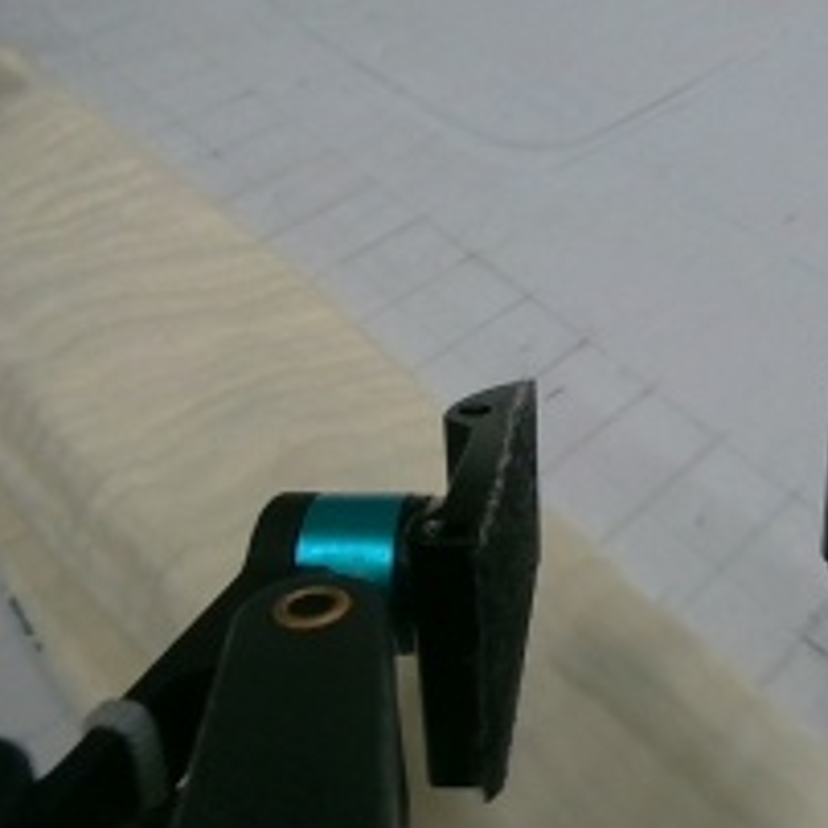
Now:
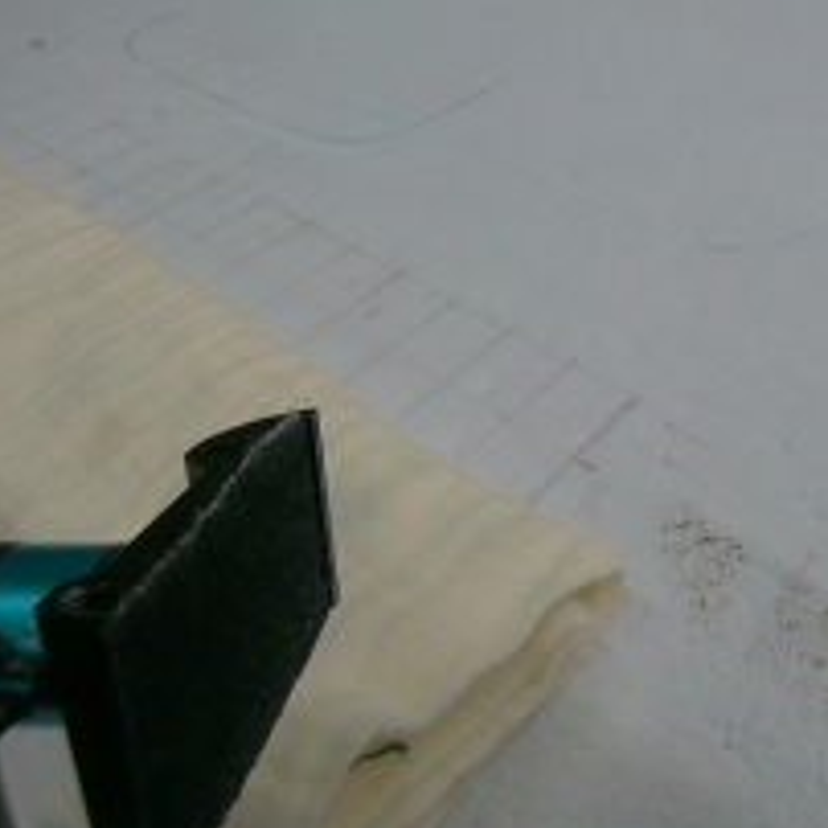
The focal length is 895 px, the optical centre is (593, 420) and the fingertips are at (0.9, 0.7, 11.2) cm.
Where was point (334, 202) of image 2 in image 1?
[505, 230]
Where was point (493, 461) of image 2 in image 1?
[712, 623]
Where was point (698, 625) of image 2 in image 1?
out of view
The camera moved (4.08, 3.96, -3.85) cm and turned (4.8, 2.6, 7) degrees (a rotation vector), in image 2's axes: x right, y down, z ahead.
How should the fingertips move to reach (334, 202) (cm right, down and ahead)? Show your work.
Match in image 1: (505, 230)
Lens distortion: small
Without the rotation = (505, 230) rotated by (-4.8, -2.6, -7) degrees = (447, 321)
Shift in y = 321 - 202 = 119 px
Pixels from centre = 321 - 420 = -99 px
Depth = (focal length · move down - pixels from centre · move ahead) / shift = (895 · 3.96 - (-99) · (-3.85)) / 119 = (3544.2 - 381.15) / 119 = 3163.05 / 119 = 26.6 cm
Right of the camera = (x - centre x) · depth / focal length = (334 - 593) · 26.6 / 895 = -7.7 cm
Down from the camera = (y - centre y) · depth / focal length = (202 - 420) · 26.6 / 895 = -6.5 cm
From the fingertips = (right, down, depth) - fingertips = (-7.7, -6.5, 26.6) - (0.9, 0.7, 11.2) = (-8.6, -7.2, 15.4) cm
Between the fingers? no
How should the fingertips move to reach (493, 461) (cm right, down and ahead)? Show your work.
Match in image 1: (712, 623)
Lens distortion: small
Without the rotation = (712, 623) rotated by (-4.8, -2.6, -7) degrees = (702, 688)
Shift in y = 688 - 461 = 227 px
Pixels from centre = 688 - 420 = 268 px
Depth = (focal length · move down - pixels from centre · move ahead) / shift = (895 · 3.96 - 268 · (-3.85)) / 227 = (3544.2 - (-1031.8)) / 227 = 4576 / 227 = 20.2 cm
Right of the camera = (x - centre x) · depth / focal length = (493 - 593) · 20.2 / 895 = -2.3 cm
Down from the camera = (y - centre y) · depth / focal length = (461 - 420) · 20.2 / 895 = 0.9 cm
From the fingertips = (right, down, depth) - fingertips = (-2.3, 0.9, 20.2) - (0.9, 0.7, 11.2) = (-3.2, 0.2, 9.0) cm
Between the fingers? no
